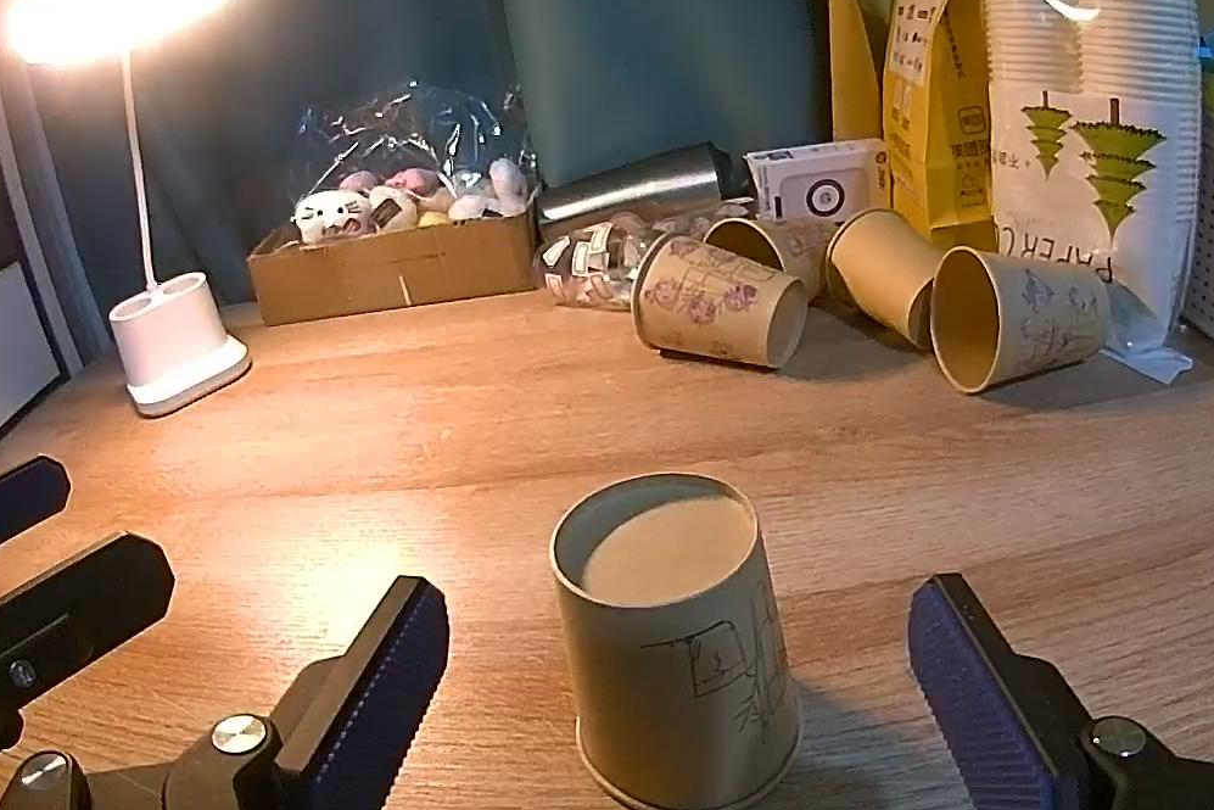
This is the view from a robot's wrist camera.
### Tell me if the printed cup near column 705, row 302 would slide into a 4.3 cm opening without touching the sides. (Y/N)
N.

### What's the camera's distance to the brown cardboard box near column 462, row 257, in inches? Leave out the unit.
22.8

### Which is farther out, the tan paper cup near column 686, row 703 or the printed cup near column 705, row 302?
printed cup

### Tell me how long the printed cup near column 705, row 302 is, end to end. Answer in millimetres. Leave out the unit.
101

